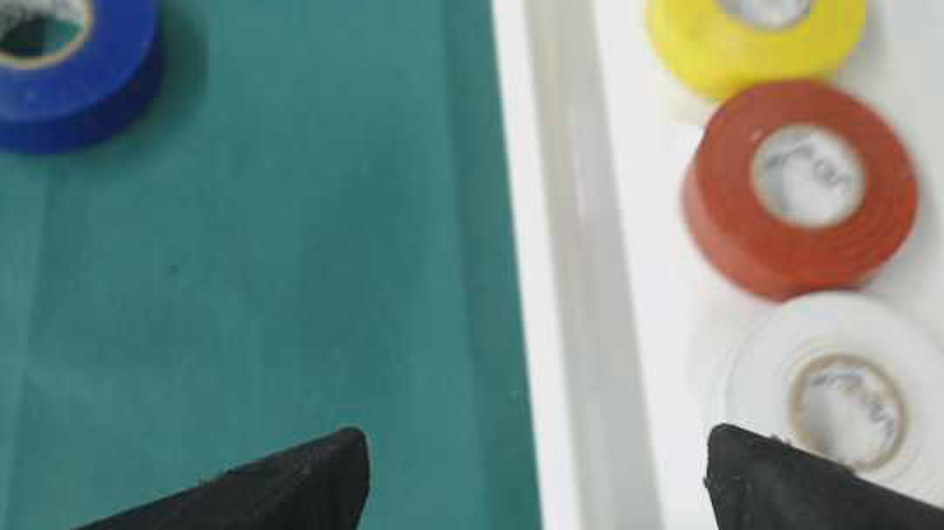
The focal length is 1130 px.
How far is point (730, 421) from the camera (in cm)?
32.6
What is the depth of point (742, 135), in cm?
35.8
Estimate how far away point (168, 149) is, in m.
0.355
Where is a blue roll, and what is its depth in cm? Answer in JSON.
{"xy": [72, 98], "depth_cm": 33.5}
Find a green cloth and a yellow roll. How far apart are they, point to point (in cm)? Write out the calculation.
Green cloth: at (276, 265), depth: about 34.7 cm
Yellow roll: at (726, 39), depth: about 37.1 cm
Gap in the image plane: about 16.1 cm
Depth gap = 37.1 - 34.7 = 2.4 cm
Distance = sqrt(gap in the image plane^2 + depth gap^2) = sqrt(16.1^2 + 2.4^2) = 16.3 cm
